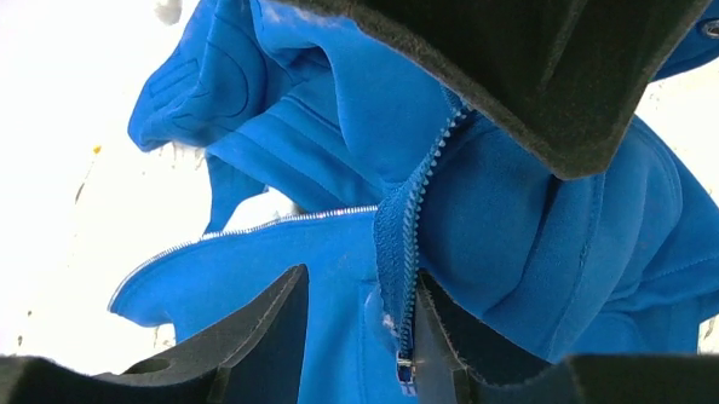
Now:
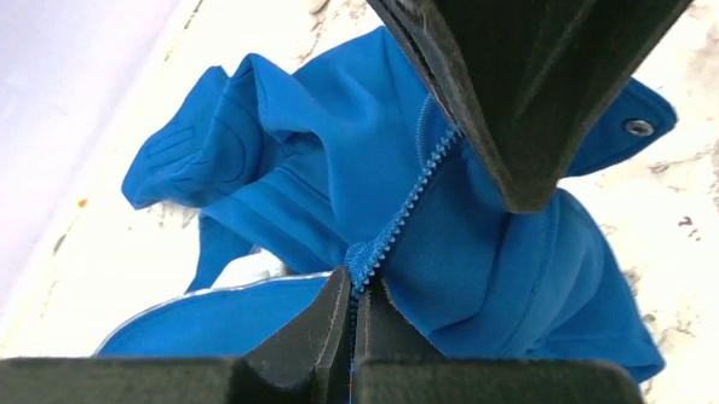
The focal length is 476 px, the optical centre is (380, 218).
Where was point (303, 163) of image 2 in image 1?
[310, 90]
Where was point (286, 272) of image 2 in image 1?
[297, 212]
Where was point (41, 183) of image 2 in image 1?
[52, 130]
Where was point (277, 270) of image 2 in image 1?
[288, 210]
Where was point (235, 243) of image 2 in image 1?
[248, 182]
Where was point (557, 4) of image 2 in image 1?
moved
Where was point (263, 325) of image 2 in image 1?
[274, 270]
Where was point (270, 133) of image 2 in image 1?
[272, 57]
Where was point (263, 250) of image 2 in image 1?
[271, 190]
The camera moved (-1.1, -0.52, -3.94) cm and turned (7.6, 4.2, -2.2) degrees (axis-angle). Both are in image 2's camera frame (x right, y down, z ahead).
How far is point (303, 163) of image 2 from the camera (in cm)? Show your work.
Match in image 1: (310, 90)
Lens distortion: small
Corrected for the turn = (310, 90) rotated by (-7.6, -4.2, 2.2) degrees = (280, 151)
Disparity in x = 280 - 303 = -23 px
Pixels from centre = 280 - 380 = -100 px
Depth = (focal length * move right - pixels from centre * move ahead) / disparity = (476 * (-1.1) - (-100) * (-3.94)) / (-23) = (-523.6 - 394) / (-23) = -917.6 / (-23) = 39.9 cm
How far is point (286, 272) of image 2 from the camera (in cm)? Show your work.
Match in image 1: (297, 212)
Lens distortion: small
Corrected for the turn = (297, 212) rotated by (-7.6, -4.2, 2.2) degrees = (259, 272)
Disparity in x = 259 - 286 = -27 px
Pixels from centre = 259 - 380 = -121 px
Depth = (focal length * move right - pixels from centre * move ahead) / disparity = (476 * (-1.1) - (-121) * (-3.94)) / (-27) = (-523.6 - 476.74) / (-27) = -1000.34 / (-27) = 37.0 cm
